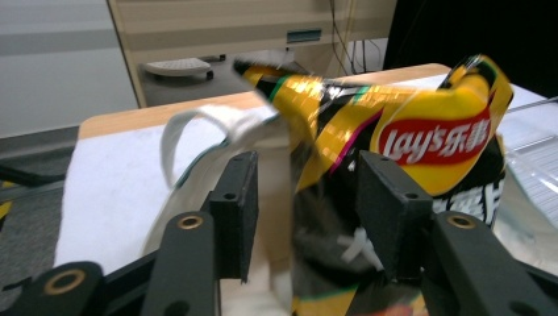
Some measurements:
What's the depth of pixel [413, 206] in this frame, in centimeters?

7.2 centimeters.

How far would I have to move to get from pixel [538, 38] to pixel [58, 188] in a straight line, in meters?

1.919 meters.

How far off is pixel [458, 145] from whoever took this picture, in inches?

6.0 inches.

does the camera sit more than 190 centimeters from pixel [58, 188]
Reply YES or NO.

NO.

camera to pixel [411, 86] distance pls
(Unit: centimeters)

56.4 centimeters.

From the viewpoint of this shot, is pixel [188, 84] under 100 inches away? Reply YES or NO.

YES.

